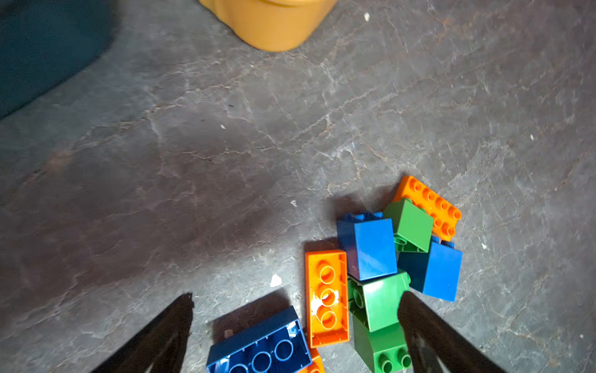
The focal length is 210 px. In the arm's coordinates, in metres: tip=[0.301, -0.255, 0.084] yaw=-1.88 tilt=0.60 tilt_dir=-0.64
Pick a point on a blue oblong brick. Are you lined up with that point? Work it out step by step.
Blue oblong brick: at (261, 349)
Where the gripper would land, going straight down: (273, 263)
Offset right in the picture ≈ -0.010 m
Offset up in the picture ≈ -0.048 m
Picture right, in the arm's axes = (cos(yaw), sin(yaw)) = (cos(-1.88), sin(-1.88)) = (-0.304, -0.953)
Picture up, in the arm's axes = (-sin(yaw), cos(yaw)) = (0.953, -0.304)
Move = offset right × picture right + offset up × picture up = -0.010 × (-0.304, -0.953) + (-0.048) × (0.953, -0.304) = (-0.043, 0.024) m
New position = tip + move = (0.301, -0.255) + (-0.043, 0.024) = (0.258, -0.231) m
Distance to move = √((-0.043)² + 0.024²) = 0.049 m
Lined up (within 0.02 m)? 0.049 ≥ 0.02, so no
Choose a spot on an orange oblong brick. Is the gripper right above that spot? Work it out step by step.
Orange oblong brick: at (327, 297)
Where the gripper would land, going straight down: (273, 263)
Offset right in the picture ≈ 0.044 m
Offset up in the picture ≈ -0.026 m
Picture right, in the arm's axes = (cos(yaw), sin(yaw)) = (cos(-1.88), sin(-1.88)) = (-0.304, -0.953)
Picture up, in the arm's axes = (-sin(yaw), cos(yaw)) = (0.953, -0.304)
Move = offset right × picture right + offset up × picture up = 0.044 × (-0.304, -0.953) + (-0.026) × (0.953, -0.304) = (-0.038, -0.034) m
New position = tip + move = (0.301, -0.255) + (-0.038, -0.034) = (0.263, -0.289) m
Distance to move = √((-0.038)² + (-0.034)²) = 0.051 m
Lined up (within 0.02 m)? 0.051 ≥ 0.02, so no
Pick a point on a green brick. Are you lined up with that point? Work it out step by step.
Green brick: at (377, 300)
Where the gripper would land, going straight down: (273, 263)
Offset right in the picture ≈ 0.072 m
Offset up in the picture ≈ -0.022 m
Picture right, in the arm's axes = (cos(yaw), sin(yaw)) = (cos(-1.88), sin(-1.88)) = (-0.304, -0.953)
Picture up, in the arm's axes = (-sin(yaw), cos(yaw)) = (0.953, -0.304)
Move = offset right × picture right + offset up × picture up = 0.072 × (-0.304, -0.953) + (-0.022) × (0.953, -0.304) = (-0.043, -0.062) m
New position = tip + move = (0.301, -0.255) + (-0.043, -0.062) = (0.258, -0.317) m
Distance to move = √((-0.043)² + (-0.062)²) = 0.075 m
Lined up (within 0.02 m)? 0.075 ≥ 0.02, so no
